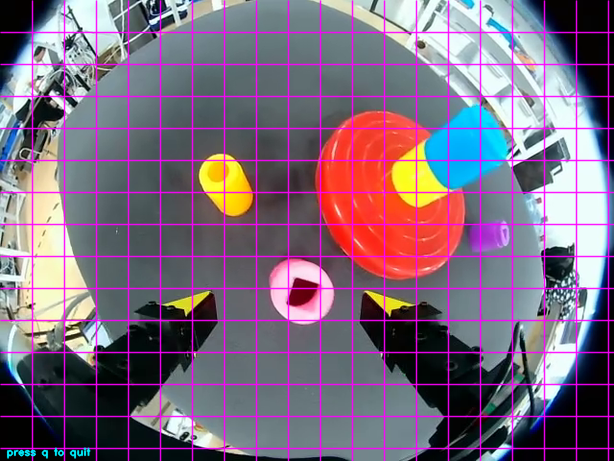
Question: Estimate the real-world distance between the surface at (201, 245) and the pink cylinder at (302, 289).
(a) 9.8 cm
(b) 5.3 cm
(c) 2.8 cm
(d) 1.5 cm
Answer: a

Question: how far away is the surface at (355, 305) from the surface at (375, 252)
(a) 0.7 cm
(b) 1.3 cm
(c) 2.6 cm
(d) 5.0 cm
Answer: d

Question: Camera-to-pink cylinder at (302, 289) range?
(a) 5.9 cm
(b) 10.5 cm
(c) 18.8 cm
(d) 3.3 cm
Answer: b

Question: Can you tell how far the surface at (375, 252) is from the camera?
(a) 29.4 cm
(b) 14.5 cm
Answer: b

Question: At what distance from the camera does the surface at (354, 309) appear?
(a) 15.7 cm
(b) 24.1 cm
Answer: a

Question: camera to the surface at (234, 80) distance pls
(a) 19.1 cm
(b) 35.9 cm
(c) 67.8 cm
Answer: a

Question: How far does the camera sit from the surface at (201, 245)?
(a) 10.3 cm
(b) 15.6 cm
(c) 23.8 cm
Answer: b

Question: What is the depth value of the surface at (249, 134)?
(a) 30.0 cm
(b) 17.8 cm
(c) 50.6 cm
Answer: b

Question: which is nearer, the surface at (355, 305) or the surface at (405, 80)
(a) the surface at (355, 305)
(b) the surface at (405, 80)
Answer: a

